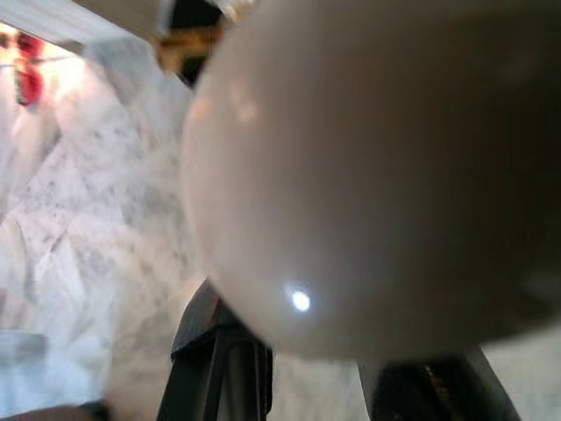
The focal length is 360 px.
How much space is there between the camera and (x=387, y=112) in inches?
2.15

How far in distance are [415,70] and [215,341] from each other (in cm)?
5.5

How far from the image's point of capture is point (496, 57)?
54 mm

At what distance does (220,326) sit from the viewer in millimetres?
65

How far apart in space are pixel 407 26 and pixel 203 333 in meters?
0.061

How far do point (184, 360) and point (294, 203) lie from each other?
1.43 inches

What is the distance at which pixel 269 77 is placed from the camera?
0.061m

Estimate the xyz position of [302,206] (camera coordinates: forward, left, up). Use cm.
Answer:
(6.0, -0.3, 0.1)

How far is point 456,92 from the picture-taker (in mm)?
54

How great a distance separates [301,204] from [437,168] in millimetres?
22

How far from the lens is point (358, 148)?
56mm

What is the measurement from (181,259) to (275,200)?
1.003 meters

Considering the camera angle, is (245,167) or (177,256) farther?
(177,256)

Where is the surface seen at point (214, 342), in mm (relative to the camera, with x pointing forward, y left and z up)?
(65, 13, -24)

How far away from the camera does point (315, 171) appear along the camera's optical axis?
5.8cm

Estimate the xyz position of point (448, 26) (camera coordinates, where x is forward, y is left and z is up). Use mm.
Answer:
(55, -25, 28)

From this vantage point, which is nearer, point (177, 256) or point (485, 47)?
point (485, 47)

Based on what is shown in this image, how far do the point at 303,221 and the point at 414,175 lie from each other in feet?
0.063

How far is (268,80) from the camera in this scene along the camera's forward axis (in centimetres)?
6.1

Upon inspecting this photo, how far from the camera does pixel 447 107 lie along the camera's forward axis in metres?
0.054
